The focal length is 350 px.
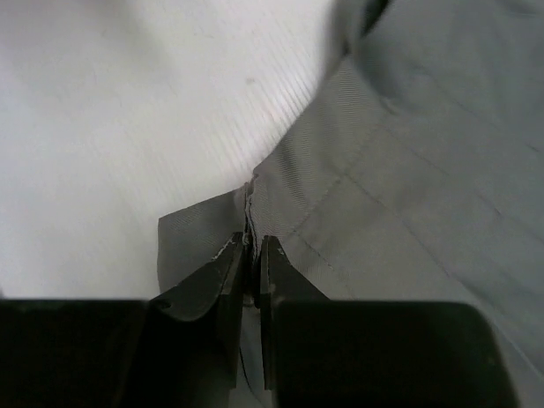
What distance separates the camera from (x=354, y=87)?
221 millimetres

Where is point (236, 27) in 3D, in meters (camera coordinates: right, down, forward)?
(-0.024, -0.121, 0.236)

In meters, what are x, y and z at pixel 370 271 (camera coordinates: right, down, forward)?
(0.059, 0.041, 0.206)

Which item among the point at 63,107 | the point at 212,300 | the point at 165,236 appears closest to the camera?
the point at 212,300

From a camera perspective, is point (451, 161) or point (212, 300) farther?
point (451, 161)

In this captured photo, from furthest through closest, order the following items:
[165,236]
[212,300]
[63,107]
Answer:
[63,107], [165,236], [212,300]

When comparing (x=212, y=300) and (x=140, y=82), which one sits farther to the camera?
(x=140, y=82)

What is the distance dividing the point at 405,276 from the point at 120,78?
22.2 cm

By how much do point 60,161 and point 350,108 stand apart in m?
0.19

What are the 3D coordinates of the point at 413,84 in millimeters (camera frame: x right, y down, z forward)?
(90, -77, 221)

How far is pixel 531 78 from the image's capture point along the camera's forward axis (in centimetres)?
23.0

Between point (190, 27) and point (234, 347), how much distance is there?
0.21 m

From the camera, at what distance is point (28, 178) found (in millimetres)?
221

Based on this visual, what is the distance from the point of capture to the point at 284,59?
23.7 cm

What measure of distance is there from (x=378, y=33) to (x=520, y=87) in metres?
0.10

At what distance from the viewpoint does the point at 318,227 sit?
0.678 ft

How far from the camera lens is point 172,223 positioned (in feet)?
0.63

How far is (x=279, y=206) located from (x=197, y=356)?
0.15 metres

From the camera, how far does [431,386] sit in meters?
0.03

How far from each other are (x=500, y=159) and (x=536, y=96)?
0.167 feet

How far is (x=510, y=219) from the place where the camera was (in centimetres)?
21.8

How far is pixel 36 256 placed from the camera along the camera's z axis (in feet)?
0.72

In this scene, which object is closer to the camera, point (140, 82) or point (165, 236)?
point (165, 236)
